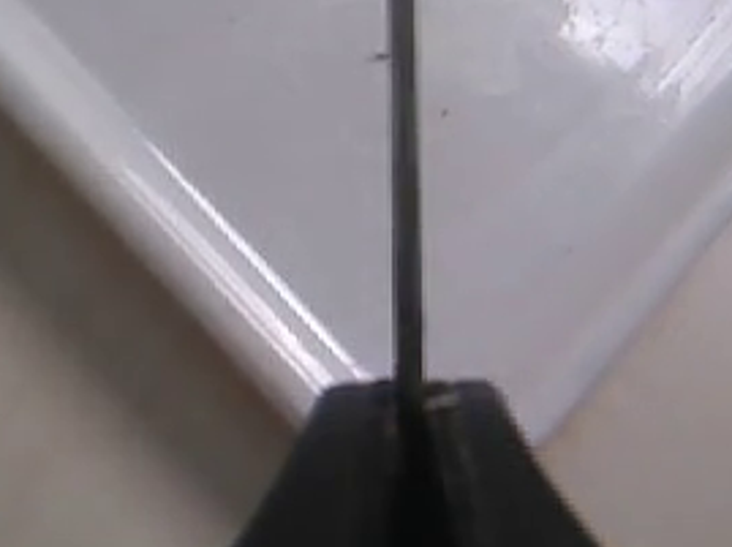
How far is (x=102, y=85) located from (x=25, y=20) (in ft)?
0.055

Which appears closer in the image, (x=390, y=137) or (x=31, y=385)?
(x=31, y=385)

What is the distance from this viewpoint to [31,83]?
0.216m

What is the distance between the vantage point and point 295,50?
24.1 cm

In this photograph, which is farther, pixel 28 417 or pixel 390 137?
pixel 390 137

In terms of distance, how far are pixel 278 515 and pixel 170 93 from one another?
145mm

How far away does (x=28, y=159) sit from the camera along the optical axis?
21.6 cm

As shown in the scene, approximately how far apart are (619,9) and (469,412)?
7.29 inches

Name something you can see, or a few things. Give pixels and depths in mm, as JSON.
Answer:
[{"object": "white tray", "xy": [213, 308], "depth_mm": 212}]

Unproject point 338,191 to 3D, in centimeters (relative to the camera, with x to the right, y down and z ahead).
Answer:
(-0.5, -1.4, 23.4)

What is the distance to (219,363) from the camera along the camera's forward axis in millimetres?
216

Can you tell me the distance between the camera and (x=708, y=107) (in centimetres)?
27.5

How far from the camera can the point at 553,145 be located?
0.841 feet

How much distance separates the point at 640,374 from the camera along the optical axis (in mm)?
248

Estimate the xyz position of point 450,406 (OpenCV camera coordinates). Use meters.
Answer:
(0.007, 0.011, 0.111)

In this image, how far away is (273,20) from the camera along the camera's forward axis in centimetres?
24.1

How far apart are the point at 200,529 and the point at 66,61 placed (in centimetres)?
7.9

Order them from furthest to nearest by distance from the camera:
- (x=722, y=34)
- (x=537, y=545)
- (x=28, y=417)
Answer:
(x=722, y=34) → (x=28, y=417) → (x=537, y=545)
